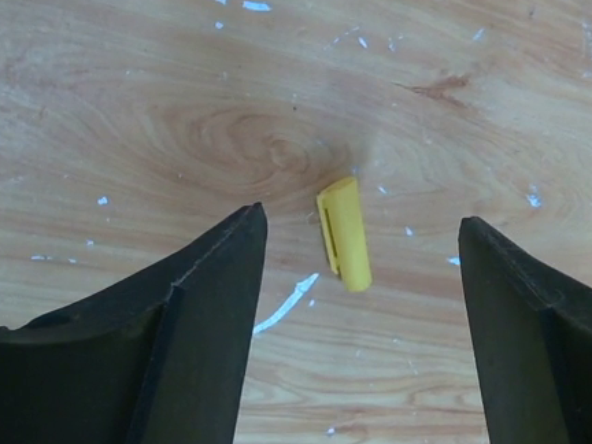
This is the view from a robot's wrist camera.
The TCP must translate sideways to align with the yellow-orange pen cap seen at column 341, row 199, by 0.7 cm left.
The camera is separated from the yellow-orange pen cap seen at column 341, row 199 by 18.6 cm.
